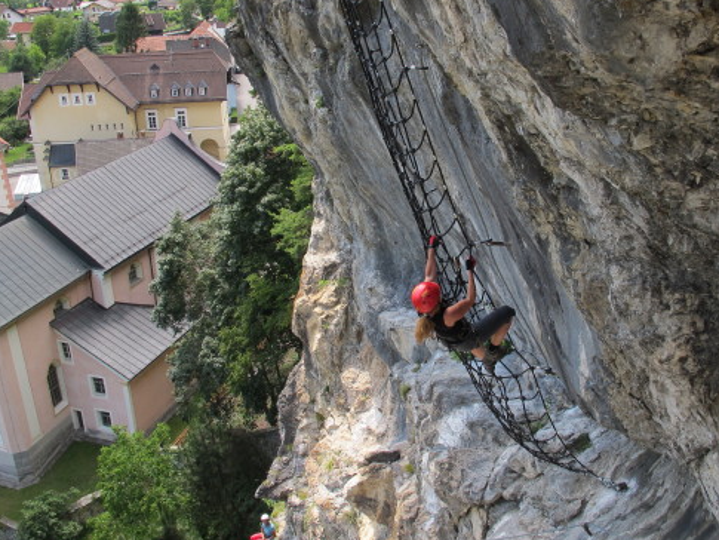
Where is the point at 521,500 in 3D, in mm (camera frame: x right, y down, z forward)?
(1835, 2618, 9587)

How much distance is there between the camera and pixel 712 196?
502cm

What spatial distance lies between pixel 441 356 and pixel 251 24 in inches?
225

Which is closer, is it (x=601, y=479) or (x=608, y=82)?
(x=608, y=82)

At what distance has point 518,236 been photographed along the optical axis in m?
7.49

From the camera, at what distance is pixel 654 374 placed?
21.8 feet

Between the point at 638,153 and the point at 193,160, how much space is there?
3494cm

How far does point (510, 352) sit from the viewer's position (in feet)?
36.1

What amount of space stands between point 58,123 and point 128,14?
32.5 metres

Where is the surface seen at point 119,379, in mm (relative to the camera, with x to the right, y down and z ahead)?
(-7582, 3445, 27287)

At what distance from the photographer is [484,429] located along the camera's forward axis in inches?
411

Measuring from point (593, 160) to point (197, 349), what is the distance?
20.5 m

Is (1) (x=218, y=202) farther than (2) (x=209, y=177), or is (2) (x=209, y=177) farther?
(2) (x=209, y=177)

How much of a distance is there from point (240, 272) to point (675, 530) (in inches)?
687

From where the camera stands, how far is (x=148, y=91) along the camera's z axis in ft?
171

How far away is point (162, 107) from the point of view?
170 feet

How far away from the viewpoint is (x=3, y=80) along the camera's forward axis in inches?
3053

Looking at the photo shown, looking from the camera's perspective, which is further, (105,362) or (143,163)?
(143,163)

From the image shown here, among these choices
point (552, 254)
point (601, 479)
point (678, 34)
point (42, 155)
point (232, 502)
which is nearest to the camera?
point (678, 34)

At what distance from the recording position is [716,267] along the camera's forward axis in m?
5.64

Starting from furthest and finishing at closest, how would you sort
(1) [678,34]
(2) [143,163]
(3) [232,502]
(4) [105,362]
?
1. (2) [143,163]
2. (4) [105,362]
3. (3) [232,502]
4. (1) [678,34]

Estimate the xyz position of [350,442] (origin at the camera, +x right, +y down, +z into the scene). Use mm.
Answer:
(-148, 2939, 14503)

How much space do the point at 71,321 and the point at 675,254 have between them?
25.9 m
